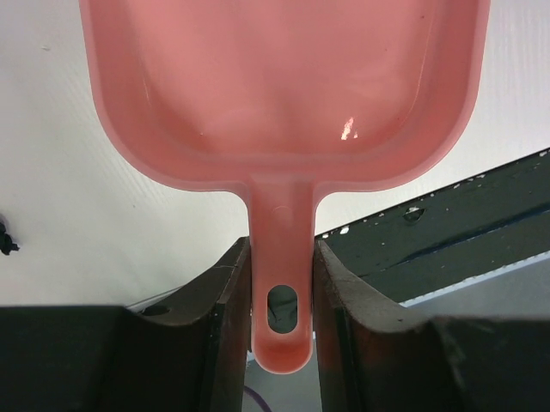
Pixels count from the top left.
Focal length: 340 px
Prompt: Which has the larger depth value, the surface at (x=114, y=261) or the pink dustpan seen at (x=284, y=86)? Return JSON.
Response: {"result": "surface at (x=114, y=261)"}

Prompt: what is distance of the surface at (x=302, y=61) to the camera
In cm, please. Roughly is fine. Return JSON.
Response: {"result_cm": 14}

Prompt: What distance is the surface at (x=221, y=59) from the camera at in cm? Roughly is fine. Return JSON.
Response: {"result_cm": 14}

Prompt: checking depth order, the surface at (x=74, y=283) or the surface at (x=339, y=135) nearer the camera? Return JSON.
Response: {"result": "surface at (x=339, y=135)"}

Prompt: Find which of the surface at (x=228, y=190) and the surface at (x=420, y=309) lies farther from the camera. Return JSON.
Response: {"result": "surface at (x=420, y=309)"}

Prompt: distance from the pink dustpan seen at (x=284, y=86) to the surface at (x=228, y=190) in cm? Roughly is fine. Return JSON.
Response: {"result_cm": 5}

